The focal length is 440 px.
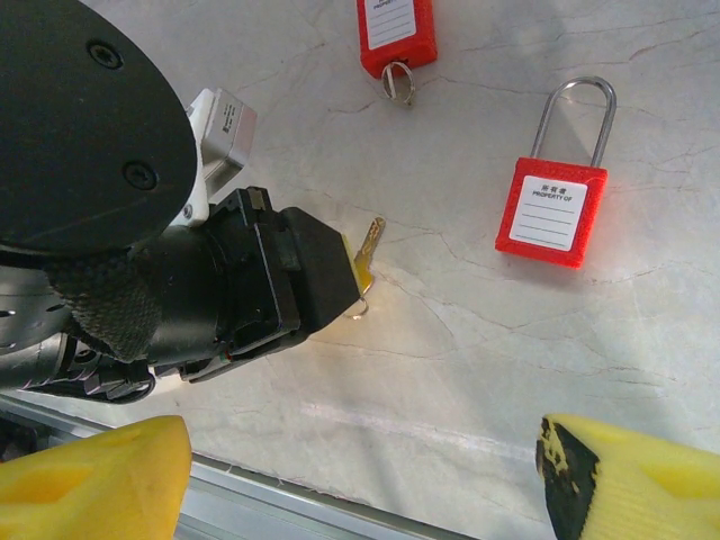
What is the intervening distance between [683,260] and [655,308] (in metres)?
0.024

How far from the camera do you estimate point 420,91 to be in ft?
0.814

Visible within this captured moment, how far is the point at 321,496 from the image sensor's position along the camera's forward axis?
0.892 feet

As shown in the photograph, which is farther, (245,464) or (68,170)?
(245,464)

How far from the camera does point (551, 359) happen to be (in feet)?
0.708

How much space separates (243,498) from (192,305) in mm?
200

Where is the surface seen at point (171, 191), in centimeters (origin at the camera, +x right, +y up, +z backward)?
(-3.4, 1.5, -8.2)

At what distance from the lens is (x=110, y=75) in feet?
0.273

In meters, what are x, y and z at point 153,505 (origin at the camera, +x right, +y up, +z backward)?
(-0.036, -0.042, -0.079)

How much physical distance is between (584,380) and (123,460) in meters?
0.203

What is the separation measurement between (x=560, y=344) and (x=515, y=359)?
0.023 metres

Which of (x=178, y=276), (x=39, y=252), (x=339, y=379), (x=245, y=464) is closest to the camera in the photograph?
(x=39, y=252)

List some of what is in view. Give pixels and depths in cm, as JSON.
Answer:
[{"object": "red padlock", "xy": [552, 213], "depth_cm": 19.8}, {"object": "red key tag", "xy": [394, 32], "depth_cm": 23.3}]

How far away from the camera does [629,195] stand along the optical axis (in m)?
0.202

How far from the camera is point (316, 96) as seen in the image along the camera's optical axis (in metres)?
0.278

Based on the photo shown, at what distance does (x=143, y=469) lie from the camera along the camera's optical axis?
0.250 ft

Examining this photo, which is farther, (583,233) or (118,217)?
(583,233)

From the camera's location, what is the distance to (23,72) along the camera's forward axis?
0.071 m
